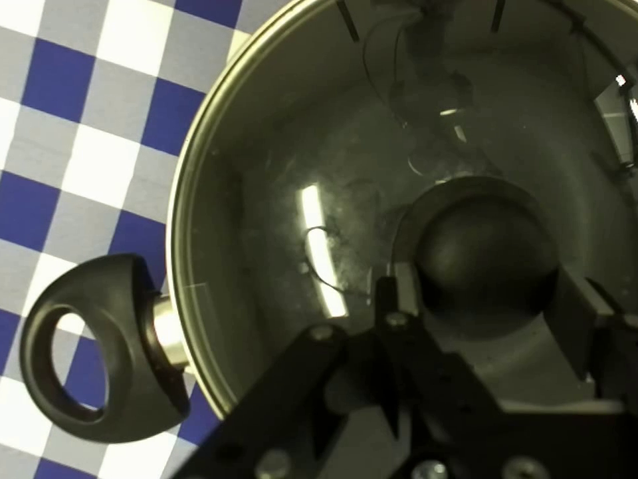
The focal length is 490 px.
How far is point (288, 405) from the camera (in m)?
0.094
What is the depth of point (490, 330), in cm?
16.0
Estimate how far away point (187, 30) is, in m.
0.310
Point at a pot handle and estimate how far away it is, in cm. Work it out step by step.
Pixel: (106, 291)
Endpoints: (72, 269), (120, 441)
Size in the image = sqrt((120 - 72)^2 + (441 - 269)^2) = 179 px
Actual size: about 8.2 cm
Depth = focal length * actual size / size in the image = 490 * 8.2 / 179 = 22.4 cm
